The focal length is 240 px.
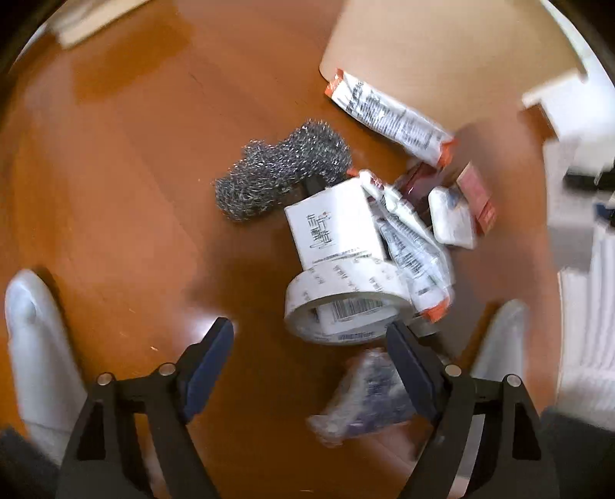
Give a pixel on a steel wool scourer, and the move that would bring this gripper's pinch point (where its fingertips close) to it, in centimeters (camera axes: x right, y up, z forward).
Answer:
[285, 169], offset (-2.1, 11.9, 8.0)

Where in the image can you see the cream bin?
[442,50]

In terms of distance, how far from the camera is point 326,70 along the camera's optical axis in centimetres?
22.6

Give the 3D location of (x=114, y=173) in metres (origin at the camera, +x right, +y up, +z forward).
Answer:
(-0.197, 0.088, 0.170)

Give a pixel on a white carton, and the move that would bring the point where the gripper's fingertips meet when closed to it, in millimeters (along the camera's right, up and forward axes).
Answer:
(334,227), offset (20, 58, 37)

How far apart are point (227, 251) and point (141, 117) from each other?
7.54 inches

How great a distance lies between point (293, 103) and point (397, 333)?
0.26 meters

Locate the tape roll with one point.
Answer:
[346, 303]

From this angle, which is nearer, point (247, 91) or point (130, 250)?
point (130, 250)

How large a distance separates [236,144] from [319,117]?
0.331 feet

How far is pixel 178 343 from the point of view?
18.0 centimetres

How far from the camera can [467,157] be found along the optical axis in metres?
0.31

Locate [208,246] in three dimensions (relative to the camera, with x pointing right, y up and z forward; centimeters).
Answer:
(-8.7, 1.1, 19.5)

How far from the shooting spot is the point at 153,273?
0.587 feet

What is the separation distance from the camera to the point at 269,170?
208 mm

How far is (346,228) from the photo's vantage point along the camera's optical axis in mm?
166

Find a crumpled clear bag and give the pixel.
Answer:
[365,395]

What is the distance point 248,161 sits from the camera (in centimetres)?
20.7

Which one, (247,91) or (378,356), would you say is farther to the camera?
(247,91)

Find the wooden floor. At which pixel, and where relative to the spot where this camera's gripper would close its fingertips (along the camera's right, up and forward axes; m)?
(115, 173), offset (-0.195, 0.123, 0.040)

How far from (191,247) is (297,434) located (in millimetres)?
217

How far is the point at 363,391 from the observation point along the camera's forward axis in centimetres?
17.0
